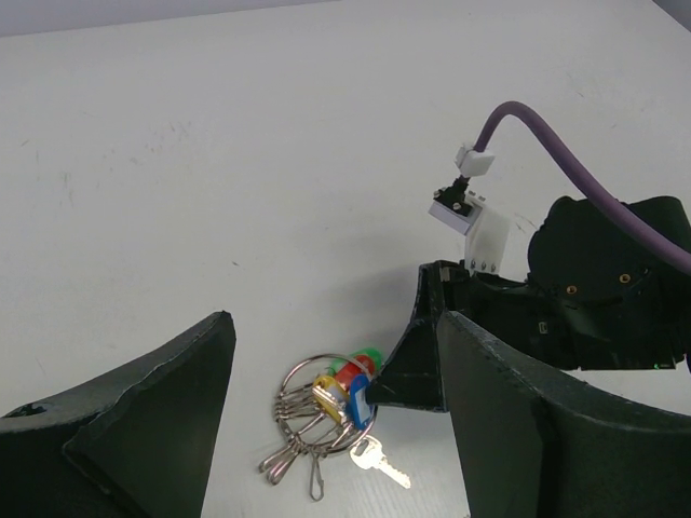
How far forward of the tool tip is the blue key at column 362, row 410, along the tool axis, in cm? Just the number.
7.3
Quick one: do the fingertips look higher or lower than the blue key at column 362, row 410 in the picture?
higher
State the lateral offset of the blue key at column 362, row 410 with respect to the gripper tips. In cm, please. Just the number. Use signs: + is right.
1.6
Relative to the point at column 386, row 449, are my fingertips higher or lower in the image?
higher
